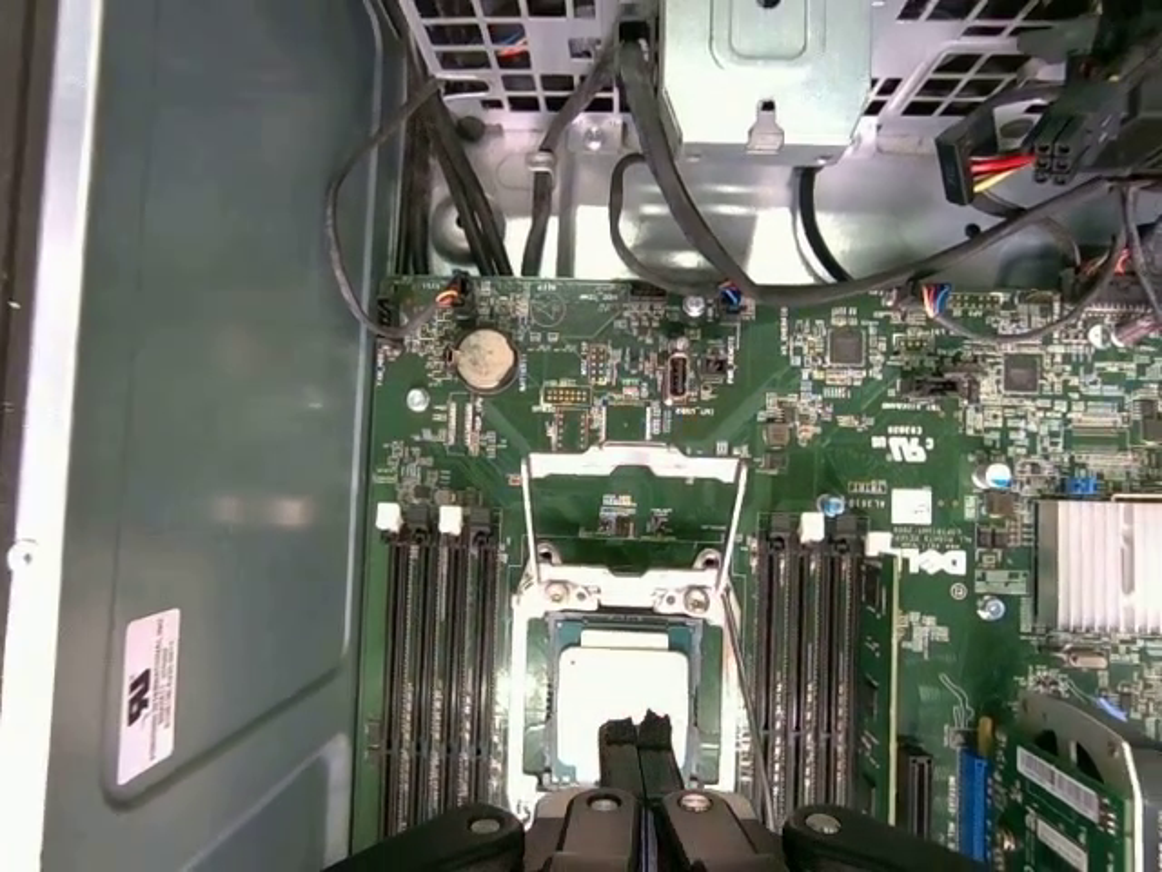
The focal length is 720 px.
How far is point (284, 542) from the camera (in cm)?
19.5
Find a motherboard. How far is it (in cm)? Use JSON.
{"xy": [832, 536], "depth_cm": 22.7}
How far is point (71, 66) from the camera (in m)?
0.106
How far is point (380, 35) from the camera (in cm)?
24.8
